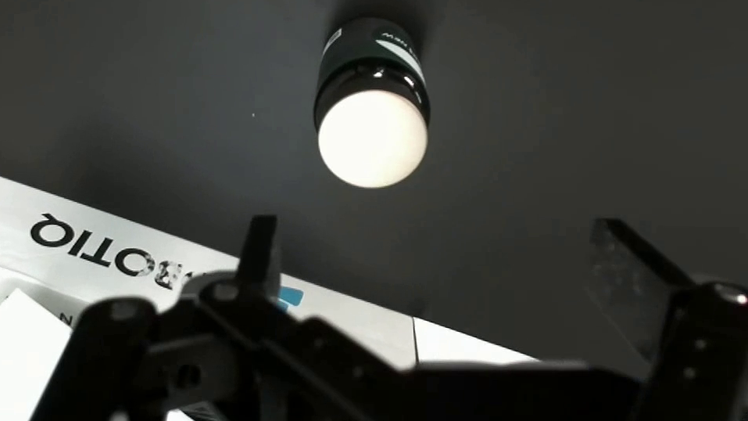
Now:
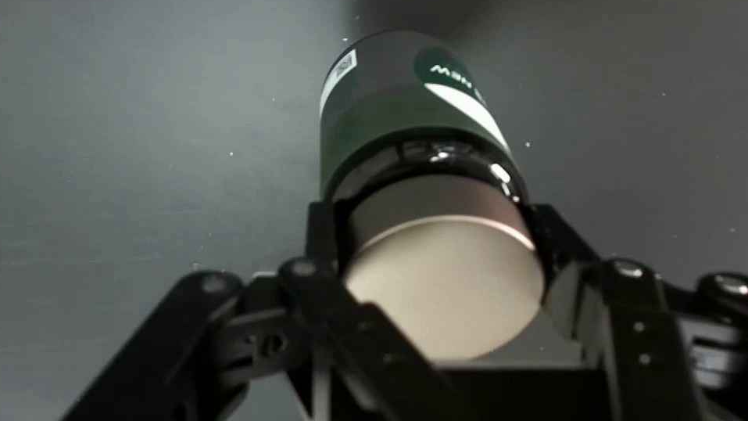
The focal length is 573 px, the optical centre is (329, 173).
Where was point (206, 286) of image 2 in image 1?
on the gripper
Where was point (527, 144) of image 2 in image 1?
out of view
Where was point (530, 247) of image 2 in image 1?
moved
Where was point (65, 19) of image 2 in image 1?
out of view
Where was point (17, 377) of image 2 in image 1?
[185, 94]
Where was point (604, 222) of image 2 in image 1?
out of view
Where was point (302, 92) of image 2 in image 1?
out of view
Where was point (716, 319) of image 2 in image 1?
on the gripper
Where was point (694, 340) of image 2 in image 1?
on the gripper
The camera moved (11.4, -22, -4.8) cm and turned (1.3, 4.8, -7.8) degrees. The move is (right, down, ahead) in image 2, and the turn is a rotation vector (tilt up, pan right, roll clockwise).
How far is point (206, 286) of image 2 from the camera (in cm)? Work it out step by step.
Match in image 1: it moves with the camera, so can't triangulate
Depth ≈ 11.3 cm
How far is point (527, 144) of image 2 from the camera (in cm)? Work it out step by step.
Match in image 1: out of view, so can't triangulate
Depth ≈ 33.1 cm
